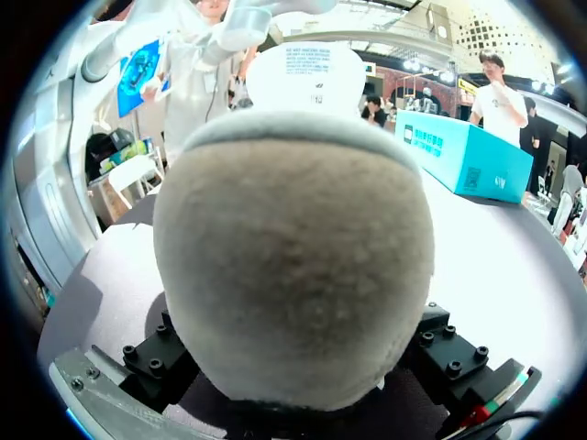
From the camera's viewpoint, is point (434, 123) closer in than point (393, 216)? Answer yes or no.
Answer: no
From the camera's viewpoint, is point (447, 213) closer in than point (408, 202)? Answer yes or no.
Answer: no
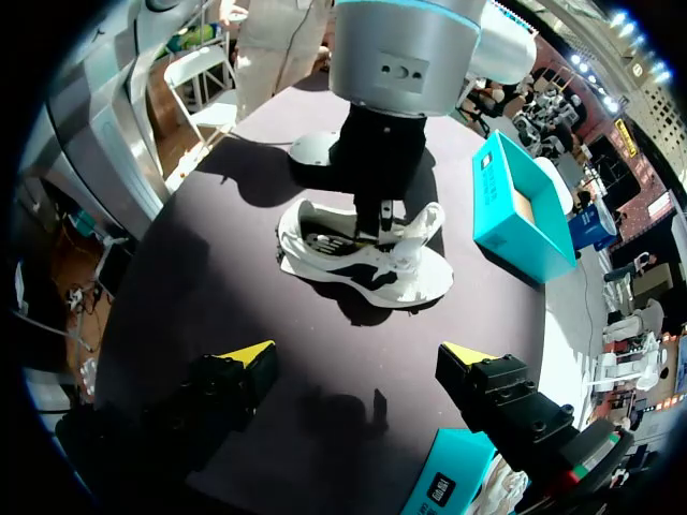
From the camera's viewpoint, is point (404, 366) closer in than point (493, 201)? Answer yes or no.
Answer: yes
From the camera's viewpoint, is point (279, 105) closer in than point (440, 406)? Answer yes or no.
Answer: no
